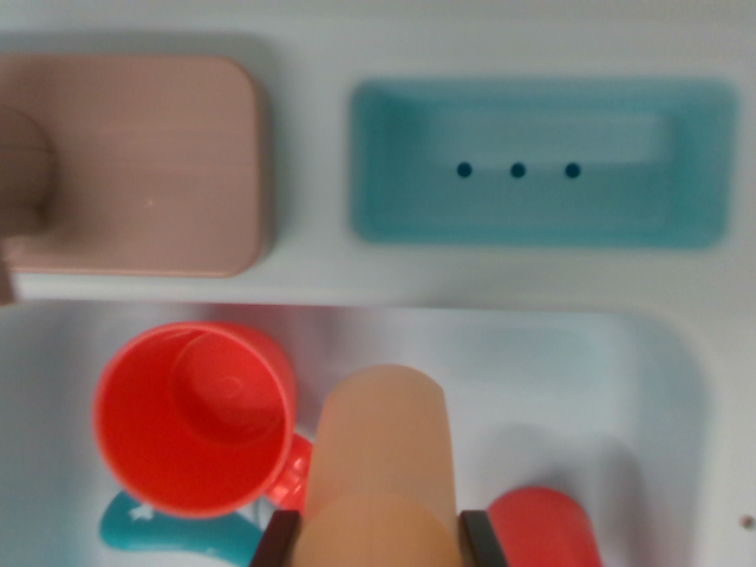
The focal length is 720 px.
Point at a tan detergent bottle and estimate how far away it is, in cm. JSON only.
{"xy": [384, 455], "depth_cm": 13.7}
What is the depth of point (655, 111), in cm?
20.5
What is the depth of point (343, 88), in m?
0.175
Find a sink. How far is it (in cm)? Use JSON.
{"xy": [662, 390], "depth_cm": 21.5}
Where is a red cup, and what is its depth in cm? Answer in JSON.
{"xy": [195, 419], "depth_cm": 24.7}
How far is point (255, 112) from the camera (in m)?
0.163
